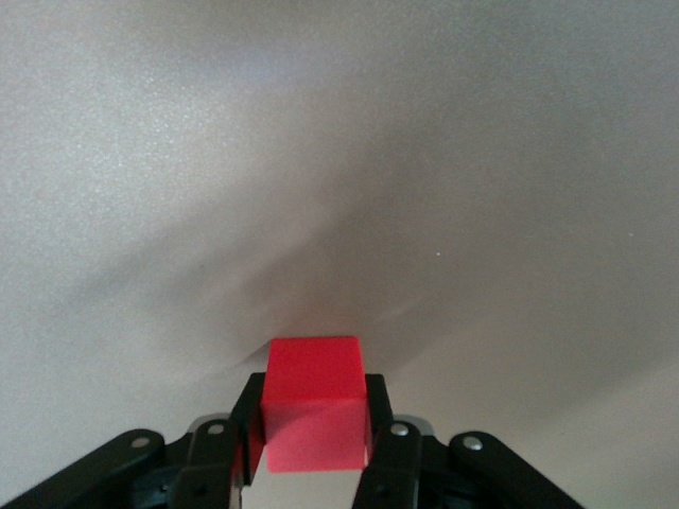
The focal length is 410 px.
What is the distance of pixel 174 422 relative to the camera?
17.5 cm

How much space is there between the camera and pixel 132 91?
12.0 centimetres

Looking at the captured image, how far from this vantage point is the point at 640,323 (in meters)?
0.177

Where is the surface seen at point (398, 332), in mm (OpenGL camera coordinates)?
(23, -30, -167)

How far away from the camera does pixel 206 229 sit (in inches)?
5.54

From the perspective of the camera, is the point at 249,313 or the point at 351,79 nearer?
the point at 351,79

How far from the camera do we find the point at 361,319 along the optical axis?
163 millimetres

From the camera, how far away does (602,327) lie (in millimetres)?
176

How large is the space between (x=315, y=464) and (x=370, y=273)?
0.237ft

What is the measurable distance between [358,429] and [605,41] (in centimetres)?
15.0

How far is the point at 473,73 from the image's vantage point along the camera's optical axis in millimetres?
128

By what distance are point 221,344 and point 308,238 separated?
5.6cm

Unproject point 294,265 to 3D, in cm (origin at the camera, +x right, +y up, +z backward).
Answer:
(-1.8, -0.2, -15.0)

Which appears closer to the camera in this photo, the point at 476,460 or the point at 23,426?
the point at 476,460

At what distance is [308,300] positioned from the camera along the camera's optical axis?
0.515ft

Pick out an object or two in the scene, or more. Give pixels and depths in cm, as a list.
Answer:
- red cube (316, 402): 13.9 cm

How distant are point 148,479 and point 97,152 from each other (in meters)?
0.096
